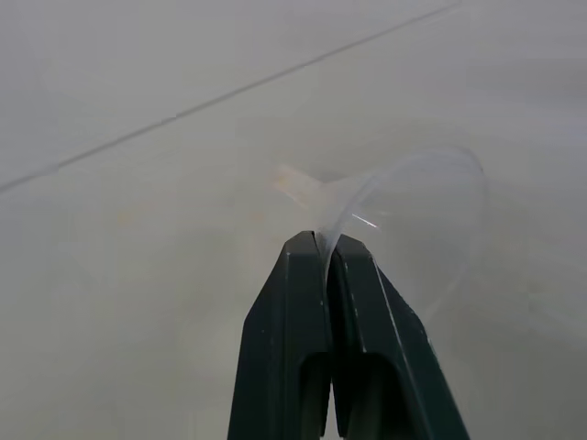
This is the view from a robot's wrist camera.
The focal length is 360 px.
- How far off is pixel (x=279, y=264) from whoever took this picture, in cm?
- The photo places pixel (x=279, y=264) at a depth of 7.5 cm.
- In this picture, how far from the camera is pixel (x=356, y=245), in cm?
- In camera coordinates, pixel (x=356, y=245) has a depth of 7.9 cm.
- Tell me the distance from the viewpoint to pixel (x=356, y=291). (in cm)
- The photo places pixel (x=356, y=291) at a depth of 6.5 cm.
